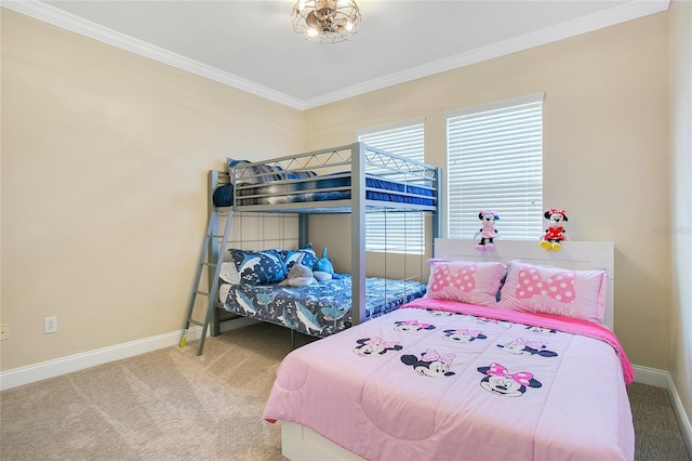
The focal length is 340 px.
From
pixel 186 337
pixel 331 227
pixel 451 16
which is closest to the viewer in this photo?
pixel 451 16

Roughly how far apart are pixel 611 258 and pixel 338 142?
288 centimetres

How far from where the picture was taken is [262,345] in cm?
322

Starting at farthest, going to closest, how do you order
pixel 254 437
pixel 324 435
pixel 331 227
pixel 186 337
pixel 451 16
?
pixel 331 227, pixel 186 337, pixel 451 16, pixel 254 437, pixel 324 435

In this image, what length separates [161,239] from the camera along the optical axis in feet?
10.4

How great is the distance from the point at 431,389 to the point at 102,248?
279 cm

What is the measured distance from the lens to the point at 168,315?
10.5 ft

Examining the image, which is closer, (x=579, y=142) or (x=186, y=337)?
(x=579, y=142)

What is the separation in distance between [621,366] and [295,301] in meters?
2.03

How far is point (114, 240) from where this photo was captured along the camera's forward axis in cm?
287

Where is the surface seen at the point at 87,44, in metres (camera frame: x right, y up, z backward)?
(-2.04, 1.46, -2.70)

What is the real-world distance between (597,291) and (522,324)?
0.54 meters

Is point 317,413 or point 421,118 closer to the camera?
point 317,413

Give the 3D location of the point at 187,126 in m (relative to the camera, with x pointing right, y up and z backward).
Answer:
(-1.53, 1.01, -3.32)

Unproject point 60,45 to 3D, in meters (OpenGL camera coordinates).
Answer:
(-2.15, 1.38, -2.57)

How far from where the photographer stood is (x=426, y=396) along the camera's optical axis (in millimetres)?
1290

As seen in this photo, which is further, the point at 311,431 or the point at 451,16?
the point at 451,16

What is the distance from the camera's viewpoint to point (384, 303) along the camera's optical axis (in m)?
2.67

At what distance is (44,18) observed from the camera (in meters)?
2.49

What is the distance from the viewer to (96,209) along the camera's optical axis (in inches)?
109

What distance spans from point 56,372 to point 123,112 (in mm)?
2113

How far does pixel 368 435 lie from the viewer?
53.4 inches

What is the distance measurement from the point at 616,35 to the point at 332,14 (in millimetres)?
2076
